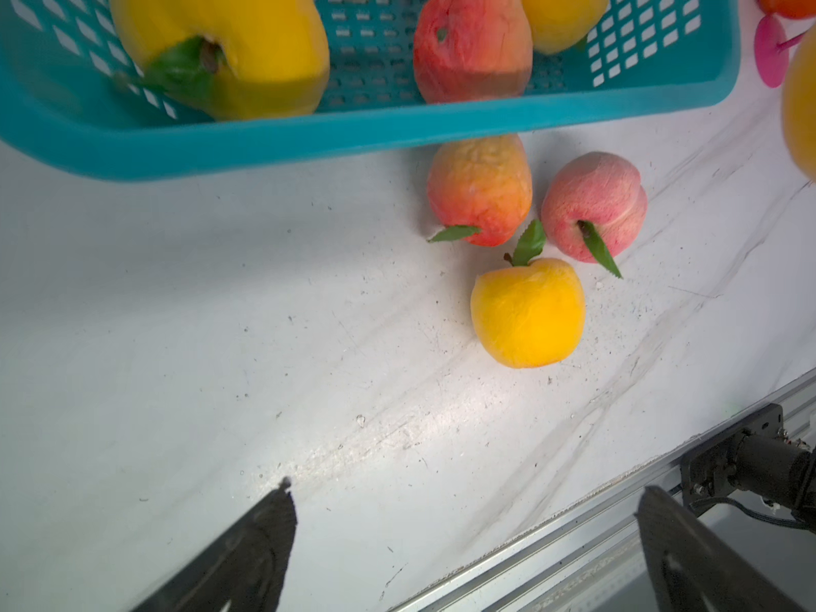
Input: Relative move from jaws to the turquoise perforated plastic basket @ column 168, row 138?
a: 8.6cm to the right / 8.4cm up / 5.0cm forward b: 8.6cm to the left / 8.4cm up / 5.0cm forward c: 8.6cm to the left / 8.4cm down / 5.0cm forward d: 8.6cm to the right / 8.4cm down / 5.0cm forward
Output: b
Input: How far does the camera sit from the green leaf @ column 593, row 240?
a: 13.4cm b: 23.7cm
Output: b
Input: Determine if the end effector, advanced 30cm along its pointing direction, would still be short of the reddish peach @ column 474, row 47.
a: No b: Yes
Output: a
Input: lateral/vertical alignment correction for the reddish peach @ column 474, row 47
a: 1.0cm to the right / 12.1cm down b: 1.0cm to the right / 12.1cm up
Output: b
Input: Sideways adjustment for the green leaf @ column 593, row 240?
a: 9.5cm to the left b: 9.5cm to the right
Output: b
